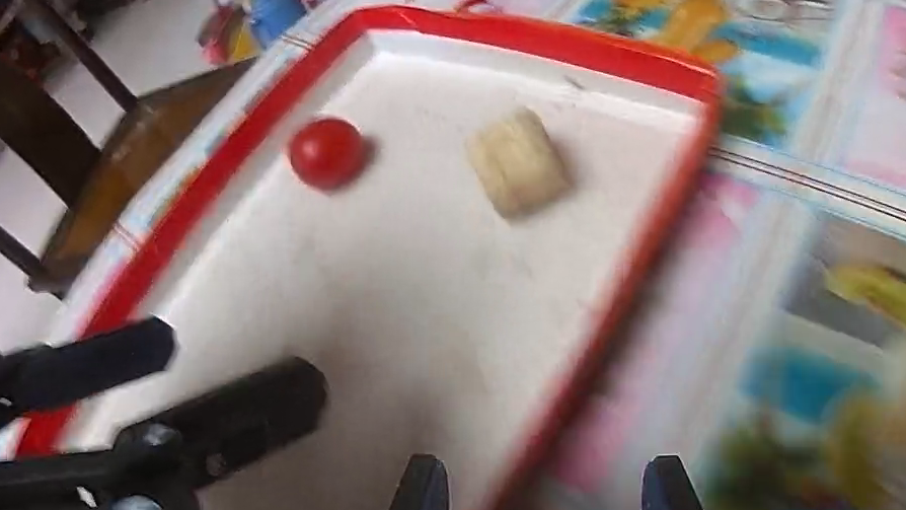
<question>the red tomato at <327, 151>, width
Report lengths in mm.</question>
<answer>32 mm</answer>
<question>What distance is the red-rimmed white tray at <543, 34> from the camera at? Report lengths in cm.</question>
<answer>23.9 cm</answer>
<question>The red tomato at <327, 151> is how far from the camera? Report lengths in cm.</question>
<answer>23.8 cm</answer>
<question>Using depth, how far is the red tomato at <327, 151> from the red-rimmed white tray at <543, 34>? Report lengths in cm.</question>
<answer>10.0 cm</answer>
